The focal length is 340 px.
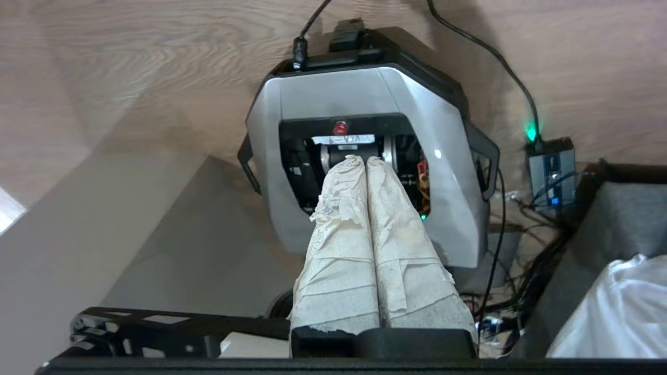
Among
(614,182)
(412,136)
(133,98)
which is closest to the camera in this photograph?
(412,136)

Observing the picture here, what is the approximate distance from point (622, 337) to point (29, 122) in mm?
1929

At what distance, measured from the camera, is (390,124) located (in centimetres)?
61.4

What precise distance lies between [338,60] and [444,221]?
0.392 m

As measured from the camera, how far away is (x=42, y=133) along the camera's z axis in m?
1.312

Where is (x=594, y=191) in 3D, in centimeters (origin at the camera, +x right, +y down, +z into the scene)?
(67.1, 0.5, 86.8)

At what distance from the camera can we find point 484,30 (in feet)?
2.248

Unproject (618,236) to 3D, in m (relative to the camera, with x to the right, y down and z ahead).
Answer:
(0.631, 0.104, 0.747)

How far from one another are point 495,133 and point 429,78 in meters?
0.361

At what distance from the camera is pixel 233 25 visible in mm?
814

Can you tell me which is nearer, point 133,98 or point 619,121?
point 619,121

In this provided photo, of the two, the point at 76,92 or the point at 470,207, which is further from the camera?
the point at 76,92

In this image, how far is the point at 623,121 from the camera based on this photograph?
74.5 centimetres

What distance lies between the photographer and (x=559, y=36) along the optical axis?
2.149ft

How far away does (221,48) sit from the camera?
86.6 centimetres

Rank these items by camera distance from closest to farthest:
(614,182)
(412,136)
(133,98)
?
1. (412,136)
2. (614,182)
3. (133,98)

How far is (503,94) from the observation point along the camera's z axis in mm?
769

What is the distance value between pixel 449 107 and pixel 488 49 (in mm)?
243

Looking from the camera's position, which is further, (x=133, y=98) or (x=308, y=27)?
(x=133, y=98)

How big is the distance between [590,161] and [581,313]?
37.0 centimetres

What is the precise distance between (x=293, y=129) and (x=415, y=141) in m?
0.240

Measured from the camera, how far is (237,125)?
1041mm

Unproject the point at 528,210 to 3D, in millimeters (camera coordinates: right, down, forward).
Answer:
(559, 61, 975)
